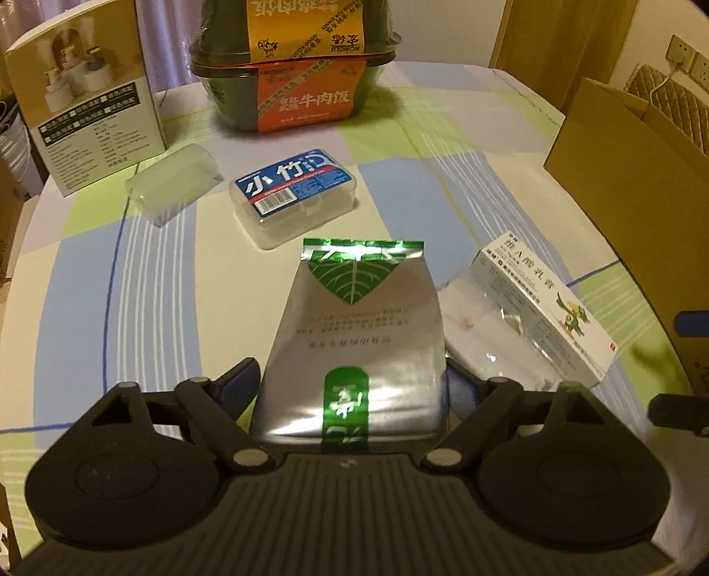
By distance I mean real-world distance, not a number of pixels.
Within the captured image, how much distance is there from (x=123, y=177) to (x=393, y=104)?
1.048 feet

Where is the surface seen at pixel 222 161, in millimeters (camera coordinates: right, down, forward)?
(-119, -114, 281)

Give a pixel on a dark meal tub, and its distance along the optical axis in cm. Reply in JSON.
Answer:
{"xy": [301, 75], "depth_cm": 24.9}

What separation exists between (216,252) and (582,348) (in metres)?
0.260

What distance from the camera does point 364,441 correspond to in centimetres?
11.5

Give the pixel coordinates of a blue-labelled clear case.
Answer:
(292, 195)

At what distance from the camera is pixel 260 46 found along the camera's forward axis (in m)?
0.212

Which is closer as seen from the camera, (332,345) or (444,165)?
(332,345)

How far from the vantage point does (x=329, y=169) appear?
236 millimetres

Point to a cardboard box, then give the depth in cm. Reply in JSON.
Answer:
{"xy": [621, 186], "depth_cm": 23.0}

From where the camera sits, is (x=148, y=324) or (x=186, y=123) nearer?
(x=148, y=324)

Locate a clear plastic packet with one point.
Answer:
[492, 336]

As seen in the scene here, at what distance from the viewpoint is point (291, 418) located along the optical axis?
0.393ft

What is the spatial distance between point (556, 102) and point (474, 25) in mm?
316

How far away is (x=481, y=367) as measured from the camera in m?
0.149

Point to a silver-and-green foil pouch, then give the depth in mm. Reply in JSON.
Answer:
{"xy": [354, 336], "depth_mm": 143}

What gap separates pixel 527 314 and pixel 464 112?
1.006ft

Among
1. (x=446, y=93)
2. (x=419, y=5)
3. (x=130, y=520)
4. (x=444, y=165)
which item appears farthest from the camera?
(x=419, y=5)

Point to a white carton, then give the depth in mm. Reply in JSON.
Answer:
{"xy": [544, 310], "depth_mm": 186}

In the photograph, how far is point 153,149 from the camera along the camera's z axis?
27.8cm

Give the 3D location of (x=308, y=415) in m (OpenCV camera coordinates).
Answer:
(-0.015, 0.051, 0.120)

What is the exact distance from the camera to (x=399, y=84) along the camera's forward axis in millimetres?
407

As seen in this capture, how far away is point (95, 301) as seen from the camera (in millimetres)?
191
